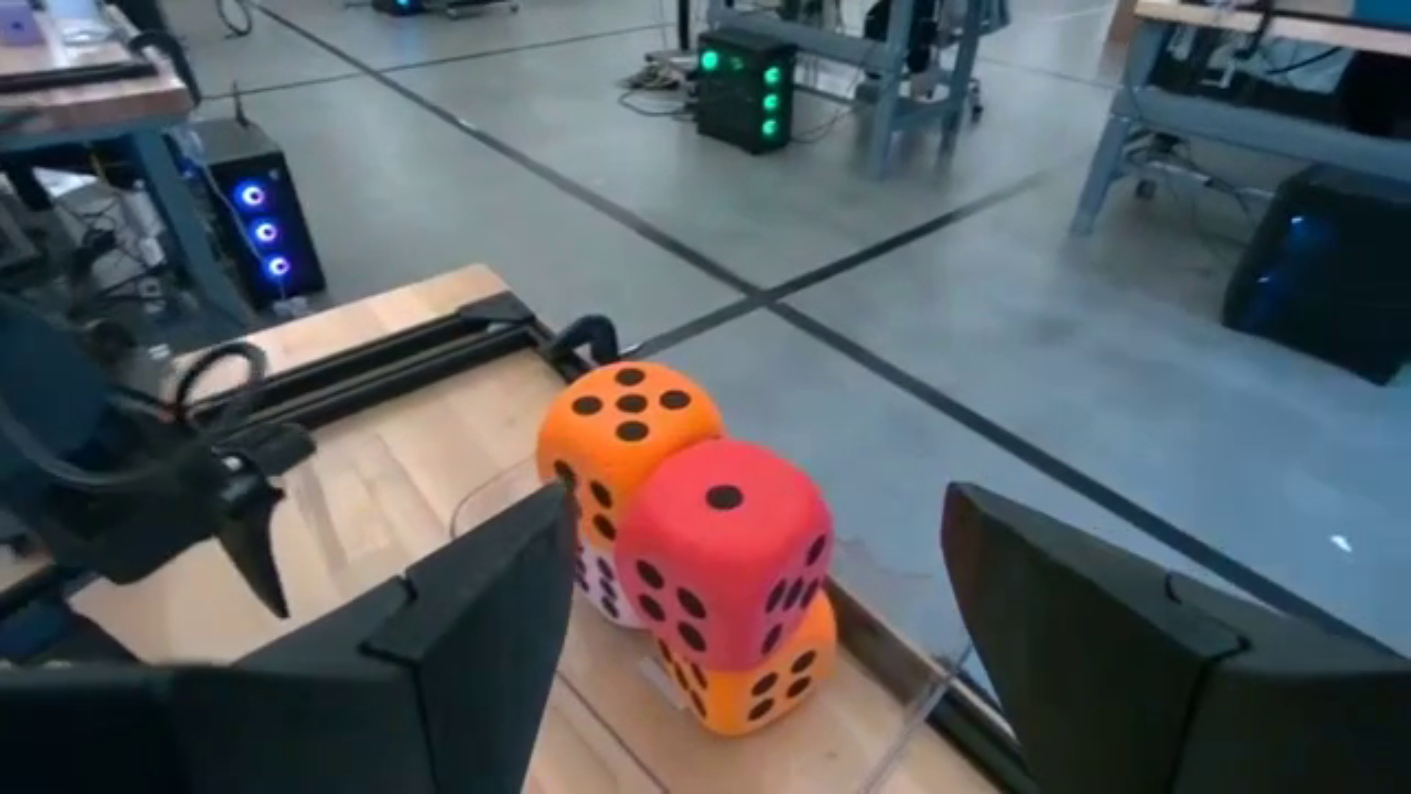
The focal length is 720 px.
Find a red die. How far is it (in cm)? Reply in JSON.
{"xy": [722, 552], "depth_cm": 30.5}
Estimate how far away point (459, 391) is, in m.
0.653
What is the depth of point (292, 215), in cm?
225.0
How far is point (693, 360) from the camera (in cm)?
212.7
